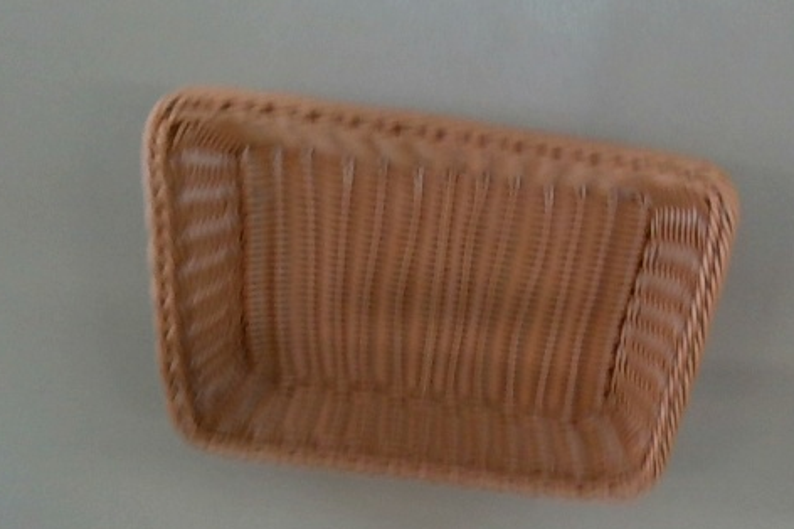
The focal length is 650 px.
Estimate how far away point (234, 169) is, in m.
0.420
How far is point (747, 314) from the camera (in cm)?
47.2
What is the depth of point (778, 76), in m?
0.405
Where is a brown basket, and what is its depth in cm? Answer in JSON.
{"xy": [404, 293], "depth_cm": 46.0}
